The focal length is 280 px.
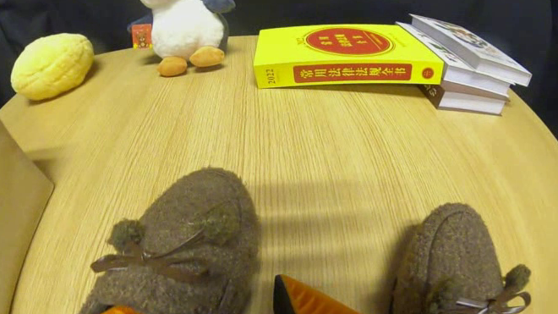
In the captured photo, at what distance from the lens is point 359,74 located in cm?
33.9

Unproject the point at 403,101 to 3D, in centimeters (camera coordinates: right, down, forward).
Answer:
(17.0, -8.5, 34.1)

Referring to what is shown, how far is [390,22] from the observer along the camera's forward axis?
52.7cm

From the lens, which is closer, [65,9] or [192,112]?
[192,112]

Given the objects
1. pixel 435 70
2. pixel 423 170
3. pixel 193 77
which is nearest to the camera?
pixel 423 170

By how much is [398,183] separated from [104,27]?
0.769 meters

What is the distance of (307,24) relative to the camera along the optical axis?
0.551 m

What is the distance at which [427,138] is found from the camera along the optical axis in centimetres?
28.6

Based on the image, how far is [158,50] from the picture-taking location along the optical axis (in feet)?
1.259

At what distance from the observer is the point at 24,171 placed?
7.04 inches

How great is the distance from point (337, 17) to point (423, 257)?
0.572 m

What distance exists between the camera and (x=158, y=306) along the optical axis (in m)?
0.093

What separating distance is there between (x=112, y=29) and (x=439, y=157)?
76.7cm

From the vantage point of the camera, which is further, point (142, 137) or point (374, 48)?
point (374, 48)

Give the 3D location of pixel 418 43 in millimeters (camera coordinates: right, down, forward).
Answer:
(223, -199, 358)

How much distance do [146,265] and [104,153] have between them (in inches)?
8.80

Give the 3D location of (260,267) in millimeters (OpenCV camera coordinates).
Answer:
(-10, 90, 183)

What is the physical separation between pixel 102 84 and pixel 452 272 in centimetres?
55.0

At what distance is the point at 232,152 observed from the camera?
270 mm

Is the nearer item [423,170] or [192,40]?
[423,170]

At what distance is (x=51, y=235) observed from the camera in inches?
7.33

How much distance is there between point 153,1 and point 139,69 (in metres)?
0.156

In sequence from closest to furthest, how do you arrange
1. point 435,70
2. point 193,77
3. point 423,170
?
point 423,170, point 435,70, point 193,77
